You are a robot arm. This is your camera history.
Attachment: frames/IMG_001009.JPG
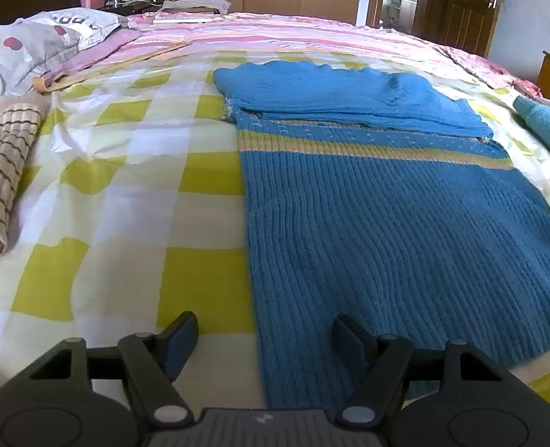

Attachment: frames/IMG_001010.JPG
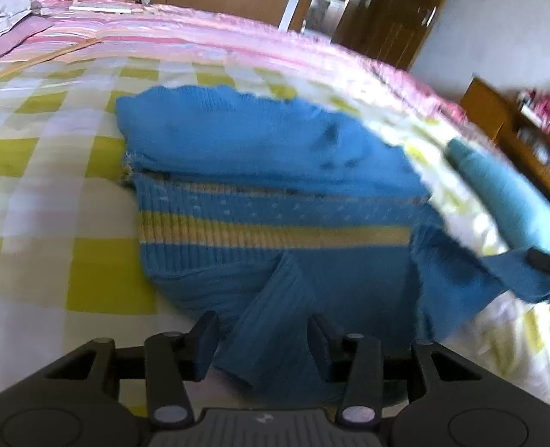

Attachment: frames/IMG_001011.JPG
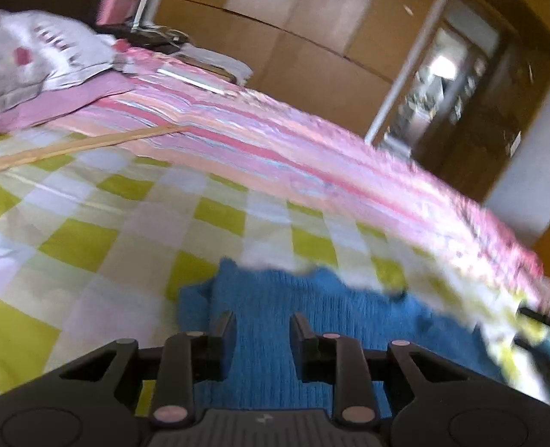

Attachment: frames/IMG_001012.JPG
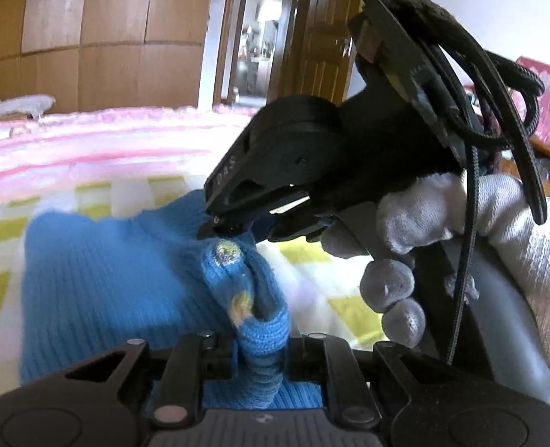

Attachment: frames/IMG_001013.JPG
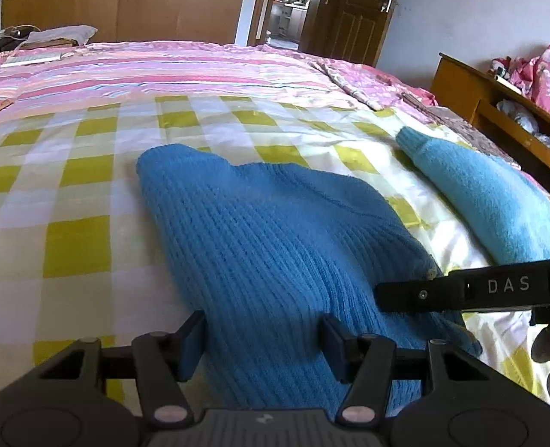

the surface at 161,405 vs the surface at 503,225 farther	The surface at 503,225
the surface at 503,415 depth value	4.7 cm
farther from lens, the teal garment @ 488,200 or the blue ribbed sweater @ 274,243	The teal garment
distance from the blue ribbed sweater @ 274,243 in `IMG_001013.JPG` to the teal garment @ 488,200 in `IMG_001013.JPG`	30.0 cm
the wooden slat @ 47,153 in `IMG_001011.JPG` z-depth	30.6 cm
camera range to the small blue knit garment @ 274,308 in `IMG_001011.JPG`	24.4 cm
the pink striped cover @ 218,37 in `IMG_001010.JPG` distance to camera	68.7 cm
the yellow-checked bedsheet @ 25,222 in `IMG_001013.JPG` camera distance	21.1 cm
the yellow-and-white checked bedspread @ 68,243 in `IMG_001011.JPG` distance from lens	21.8 cm
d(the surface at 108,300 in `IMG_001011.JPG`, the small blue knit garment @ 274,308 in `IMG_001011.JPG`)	12.6 cm
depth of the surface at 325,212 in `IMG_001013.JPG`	22.6 cm
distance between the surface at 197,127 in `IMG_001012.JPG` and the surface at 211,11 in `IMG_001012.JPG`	167.4 cm
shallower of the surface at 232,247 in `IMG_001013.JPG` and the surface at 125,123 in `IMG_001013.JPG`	The surface at 232,247 in `IMG_001013.JPG`
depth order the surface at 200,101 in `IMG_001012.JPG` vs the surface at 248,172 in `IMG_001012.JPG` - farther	The surface at 200,101 in `IMG_001012.JPG`
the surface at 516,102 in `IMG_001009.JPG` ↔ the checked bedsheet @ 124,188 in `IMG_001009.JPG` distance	65.4 cm
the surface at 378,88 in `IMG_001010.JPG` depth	82.1 cm
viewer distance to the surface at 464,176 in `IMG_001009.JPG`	26.5 cm
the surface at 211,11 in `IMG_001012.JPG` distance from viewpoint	188.6 cm
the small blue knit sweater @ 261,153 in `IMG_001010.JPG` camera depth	27.7 cm
